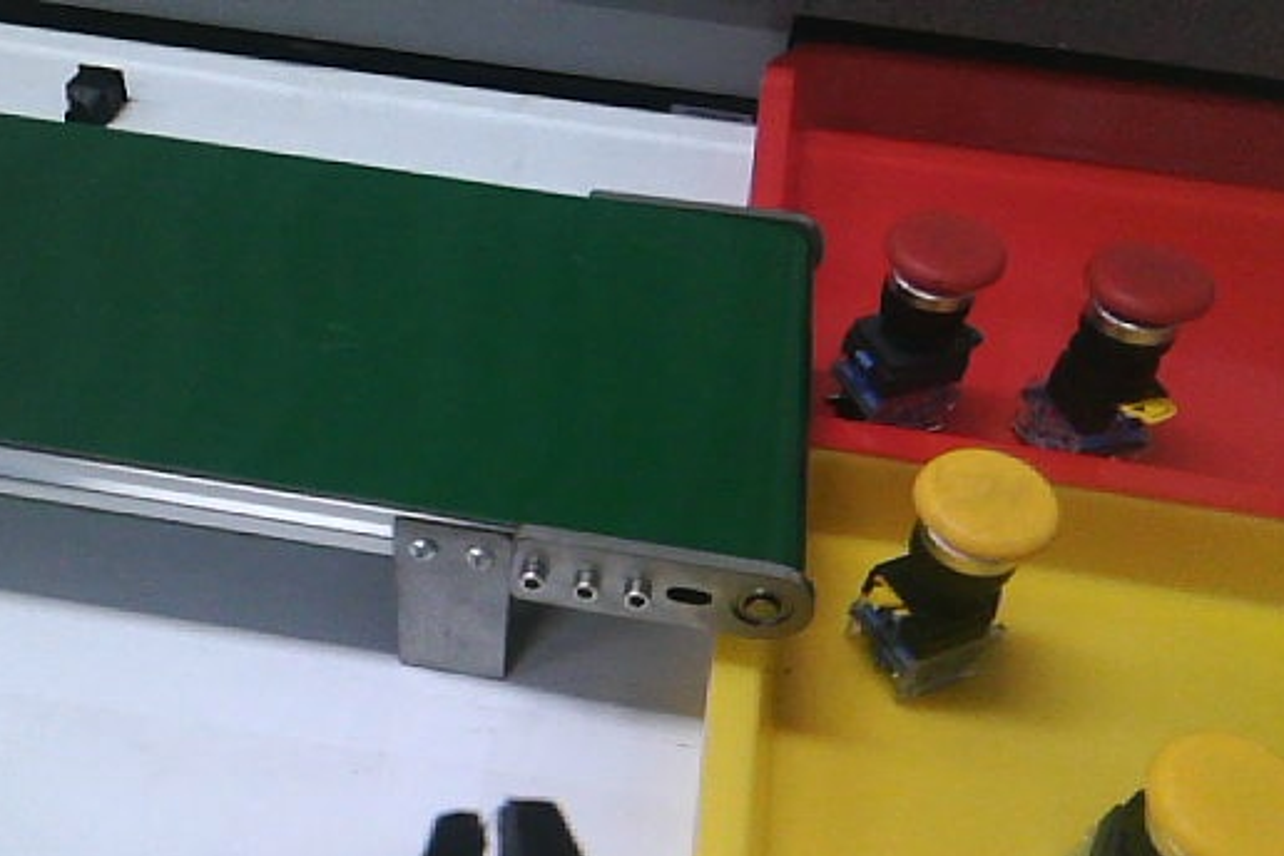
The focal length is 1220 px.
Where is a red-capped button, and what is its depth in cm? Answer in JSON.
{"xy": [949, 255], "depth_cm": 38.5}
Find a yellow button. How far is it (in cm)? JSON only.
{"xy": [1220, 795], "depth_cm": 27.4}
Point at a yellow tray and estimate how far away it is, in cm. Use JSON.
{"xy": [887, 839], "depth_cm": 34.6}
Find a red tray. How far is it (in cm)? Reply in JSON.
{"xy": [1076, 162], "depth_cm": 54.8}
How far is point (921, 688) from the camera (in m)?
0.37
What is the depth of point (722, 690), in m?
0.34
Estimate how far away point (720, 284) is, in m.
0.39
